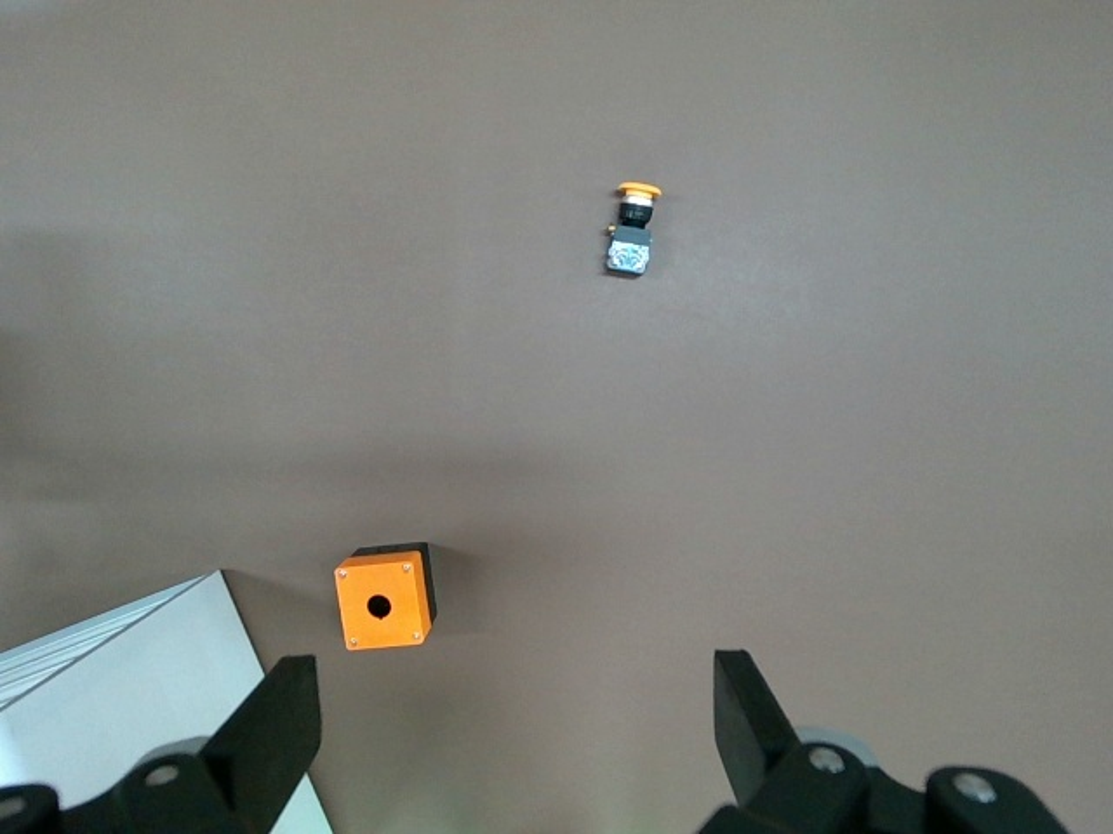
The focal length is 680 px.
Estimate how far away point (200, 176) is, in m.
0.627
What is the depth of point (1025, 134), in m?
0.598
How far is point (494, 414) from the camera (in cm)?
64.3
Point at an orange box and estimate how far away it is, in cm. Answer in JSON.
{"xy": [385, 582], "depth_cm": 60.1}
